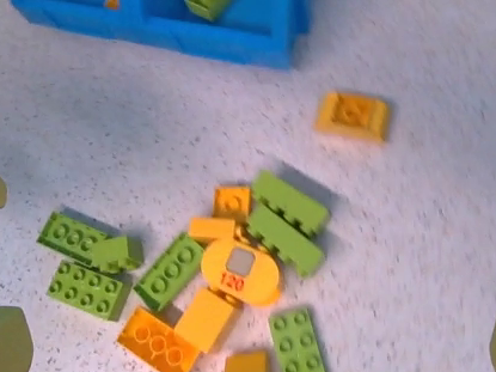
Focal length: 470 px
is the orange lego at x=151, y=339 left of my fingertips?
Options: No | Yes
Yes
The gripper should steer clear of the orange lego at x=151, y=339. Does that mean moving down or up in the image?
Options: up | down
up
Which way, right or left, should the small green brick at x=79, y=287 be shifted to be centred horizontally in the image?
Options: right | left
right
